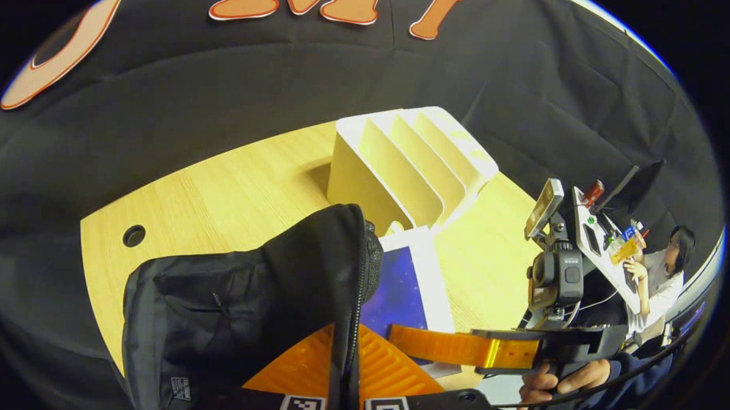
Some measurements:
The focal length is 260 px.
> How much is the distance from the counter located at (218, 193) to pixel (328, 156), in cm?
approx 30 centimetres
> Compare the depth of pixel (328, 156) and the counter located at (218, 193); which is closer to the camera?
Closer: the counter located at (218, 193)
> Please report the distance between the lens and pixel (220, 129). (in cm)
It's about 50 centimetres away.
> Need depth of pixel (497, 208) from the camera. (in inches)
About 28 inches from the camera.
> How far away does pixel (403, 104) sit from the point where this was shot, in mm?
The camera is 866 millimetres from pixel (403, 104).
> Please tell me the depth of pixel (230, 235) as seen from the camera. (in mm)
I'd estimate 423 millimetres.
